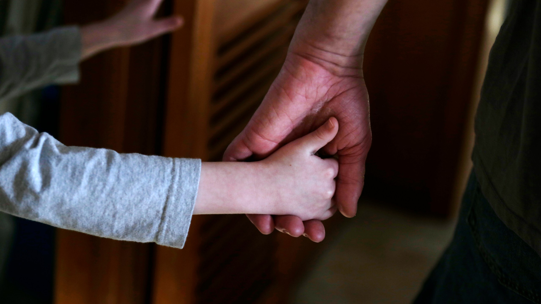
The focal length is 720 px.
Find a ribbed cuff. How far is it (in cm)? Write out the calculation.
Location: (179, 203)
Edge pixels: (170, 246), (189, 158)
Apparent span = √((189 - 170)² + (246 - 158)²) = 90 px
True span ≈ 7.6 cm
Depth = focal length · true span / apparent span = 720 · 7.6 / 90 = 60.8 cm
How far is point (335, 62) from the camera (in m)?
0.665
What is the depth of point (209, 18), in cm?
90.1
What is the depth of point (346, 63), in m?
0.667
